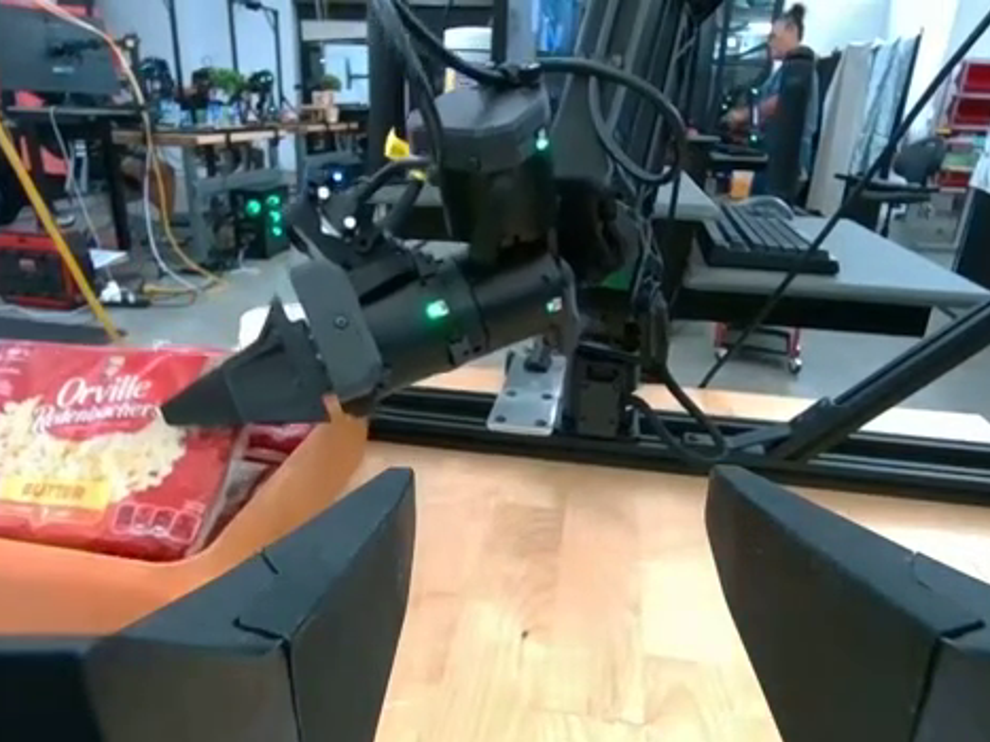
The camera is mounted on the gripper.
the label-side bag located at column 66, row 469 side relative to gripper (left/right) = left
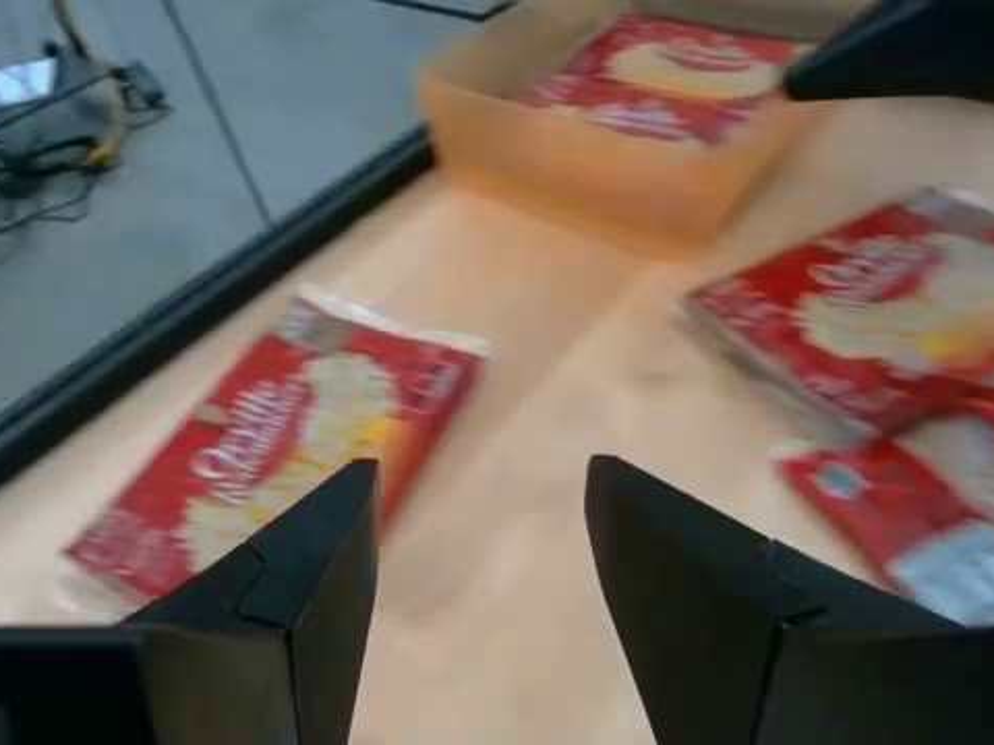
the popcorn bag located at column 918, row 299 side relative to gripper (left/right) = right
